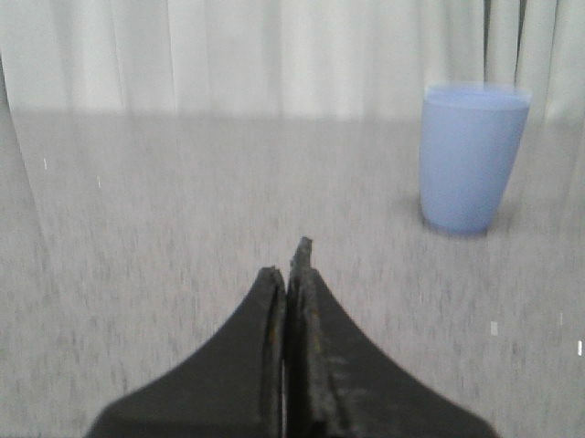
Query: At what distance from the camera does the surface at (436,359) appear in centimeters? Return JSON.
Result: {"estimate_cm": 23.4}
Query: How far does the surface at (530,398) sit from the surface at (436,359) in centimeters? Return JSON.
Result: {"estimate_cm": 4.4}
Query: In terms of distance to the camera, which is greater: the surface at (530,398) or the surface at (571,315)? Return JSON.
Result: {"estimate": "surface at (571,315)"}
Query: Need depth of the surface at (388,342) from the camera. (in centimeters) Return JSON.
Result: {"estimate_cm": 24.5}
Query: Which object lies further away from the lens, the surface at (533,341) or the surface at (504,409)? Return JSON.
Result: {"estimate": "surface at (533,341)"}
